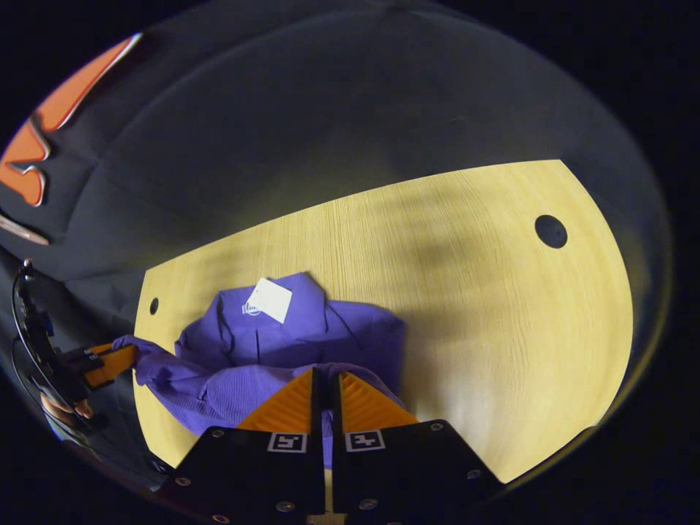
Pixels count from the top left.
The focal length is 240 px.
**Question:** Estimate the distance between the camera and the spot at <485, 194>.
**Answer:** I'd estimate 296 mm.

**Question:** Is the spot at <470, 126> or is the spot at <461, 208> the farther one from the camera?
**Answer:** I'd go with the spot at <461, 208>.

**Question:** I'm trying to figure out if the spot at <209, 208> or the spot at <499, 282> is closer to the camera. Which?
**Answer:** That would be the spot at <499, 282>.

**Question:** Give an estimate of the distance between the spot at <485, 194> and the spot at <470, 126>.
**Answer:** Looks like 121 mm.

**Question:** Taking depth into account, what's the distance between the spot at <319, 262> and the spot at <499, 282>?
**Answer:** It comes to 246 mm.

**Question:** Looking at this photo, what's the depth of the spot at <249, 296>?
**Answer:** 336 mm.

